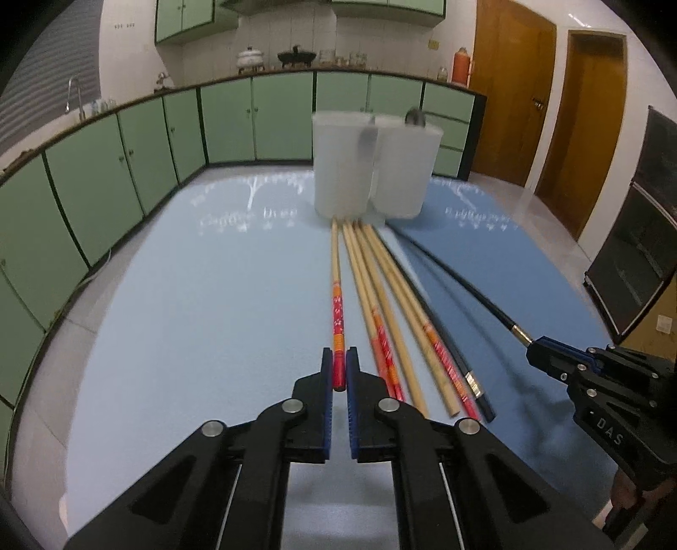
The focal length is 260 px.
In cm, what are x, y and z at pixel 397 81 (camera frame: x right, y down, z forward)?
(38.8, -136.9, 129.0)

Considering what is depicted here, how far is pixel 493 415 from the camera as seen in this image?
0.473 feet

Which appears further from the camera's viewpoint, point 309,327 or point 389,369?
point 309,327

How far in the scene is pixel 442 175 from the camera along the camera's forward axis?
5.737 ft

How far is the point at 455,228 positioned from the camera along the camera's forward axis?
1.054ft

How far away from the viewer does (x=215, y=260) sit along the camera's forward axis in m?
0.25

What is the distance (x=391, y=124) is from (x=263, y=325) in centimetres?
24.2

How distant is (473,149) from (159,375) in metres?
2.10

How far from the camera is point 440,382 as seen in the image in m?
0.17

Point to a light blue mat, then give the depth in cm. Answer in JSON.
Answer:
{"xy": [191, 304], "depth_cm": 20.6}

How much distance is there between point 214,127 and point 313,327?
216.4 centimetres

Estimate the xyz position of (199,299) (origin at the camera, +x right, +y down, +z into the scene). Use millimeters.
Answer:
(-127, 11, 212)

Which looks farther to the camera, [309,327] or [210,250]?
[210,250]

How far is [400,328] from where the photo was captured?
7.98 inches

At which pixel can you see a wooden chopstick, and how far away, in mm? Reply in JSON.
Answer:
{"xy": [335, 271], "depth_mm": 233}

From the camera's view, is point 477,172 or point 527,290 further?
point 477,172

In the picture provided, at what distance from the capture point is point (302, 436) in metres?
0.06

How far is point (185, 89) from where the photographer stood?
1.23m

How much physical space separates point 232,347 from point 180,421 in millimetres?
71
